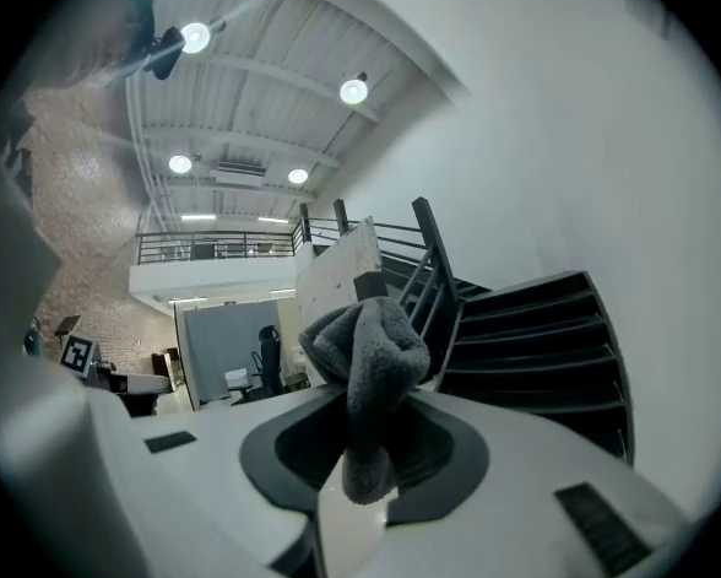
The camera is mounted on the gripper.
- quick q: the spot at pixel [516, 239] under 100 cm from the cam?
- no
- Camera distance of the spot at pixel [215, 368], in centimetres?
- ~280.1 cm
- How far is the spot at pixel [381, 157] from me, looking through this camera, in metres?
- ~3.657 m
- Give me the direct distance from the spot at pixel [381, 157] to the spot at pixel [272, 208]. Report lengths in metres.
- ~4.178 m
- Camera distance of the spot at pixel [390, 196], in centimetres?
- ~358.9 cm
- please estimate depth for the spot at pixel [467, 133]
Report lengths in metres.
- ~2.225 m
